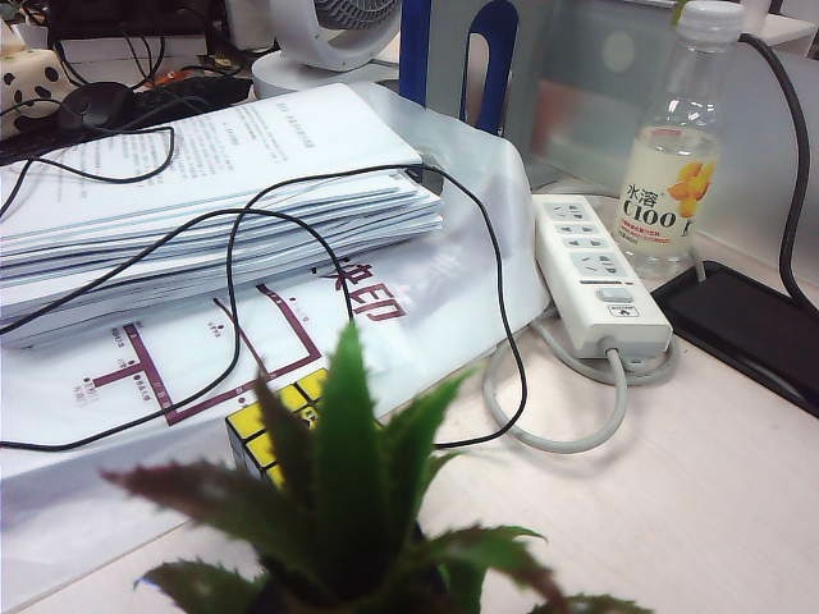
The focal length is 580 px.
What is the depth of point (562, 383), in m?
0.39
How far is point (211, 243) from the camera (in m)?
0.38
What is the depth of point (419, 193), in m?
0.42
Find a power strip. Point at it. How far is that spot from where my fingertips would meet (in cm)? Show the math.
Where the fingertips would meet: at (362, 531), depth ~ 9.6 cm
Power strip: at (607, 307), depth ~ 37.9 cm
Ahead = object depth - fingertip depth = 37.9 - 9.6 = 28.3 cm
Right of the fingertips ~ 13.3 cm
Down from the fingertips ~ -3.6 cm
Straight-line distance = sqrt(ahead**2 + right**2 + down**2) = sqrt(28.3**2 + 13.3**2 + (-3.6)**2) = 31.5 cm
